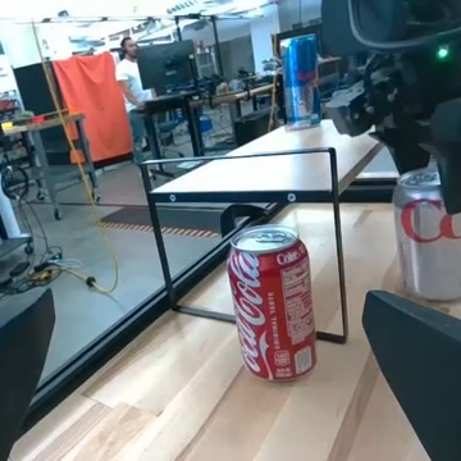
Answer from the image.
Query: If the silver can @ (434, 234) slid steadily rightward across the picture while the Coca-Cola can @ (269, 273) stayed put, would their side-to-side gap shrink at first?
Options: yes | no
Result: no
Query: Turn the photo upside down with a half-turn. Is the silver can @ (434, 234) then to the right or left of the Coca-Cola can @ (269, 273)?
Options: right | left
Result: left
